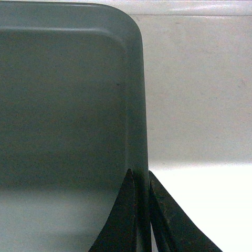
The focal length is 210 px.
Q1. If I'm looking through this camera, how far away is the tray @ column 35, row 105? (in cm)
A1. 12.3 centimetres.

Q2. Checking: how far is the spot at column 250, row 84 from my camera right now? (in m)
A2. 0.247 metres.

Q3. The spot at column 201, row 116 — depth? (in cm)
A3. 22.3 centimetres.

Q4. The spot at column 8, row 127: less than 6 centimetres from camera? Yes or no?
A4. No.

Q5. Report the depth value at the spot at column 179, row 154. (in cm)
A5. 20.1 centimetres.

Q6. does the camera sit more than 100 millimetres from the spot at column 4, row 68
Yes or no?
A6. Yes.

